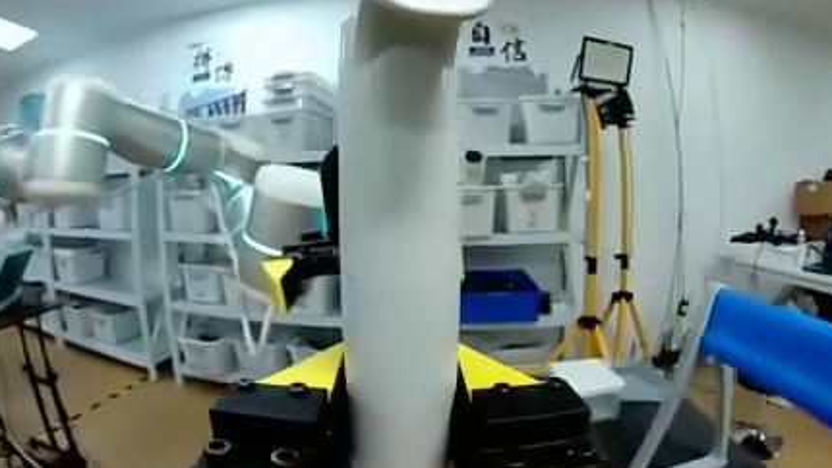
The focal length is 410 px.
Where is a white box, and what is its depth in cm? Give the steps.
Pixel: (478, 202)
Edge pixels: (478, 188), (478, 236)
Apparent size = 236 - 188 = 48 px
Real size ≈ 22.6 cm
Depth = focal length · real size / apparent size = 410 · 22.6 / 48 = 193.0 cm
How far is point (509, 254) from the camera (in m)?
2.395
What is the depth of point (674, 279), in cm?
221.9
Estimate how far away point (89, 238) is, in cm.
269.5
